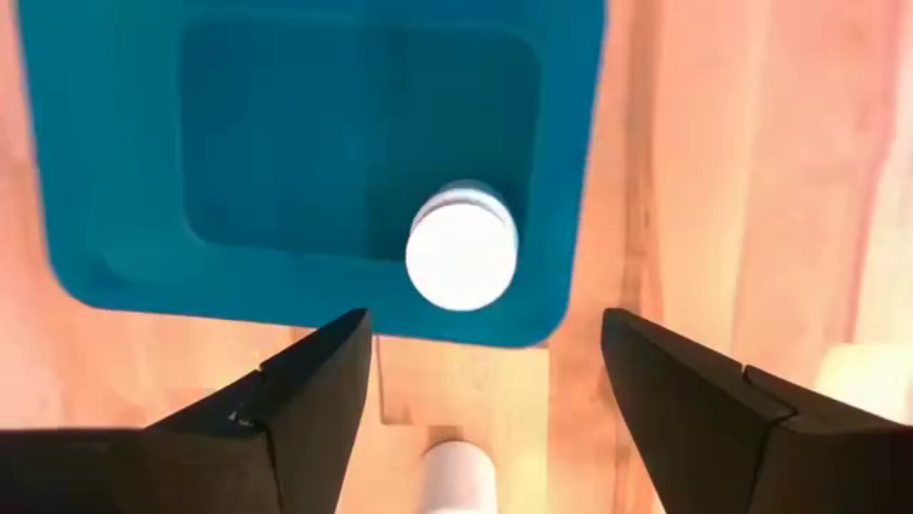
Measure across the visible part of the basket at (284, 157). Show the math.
Real size ≈ 18.4 cm
Edges: (39, 174), (584, 174)
Apparent size = 584 - 39 = 545 px
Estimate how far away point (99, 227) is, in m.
0.174
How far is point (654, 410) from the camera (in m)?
0.086
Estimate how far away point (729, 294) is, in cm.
22.2
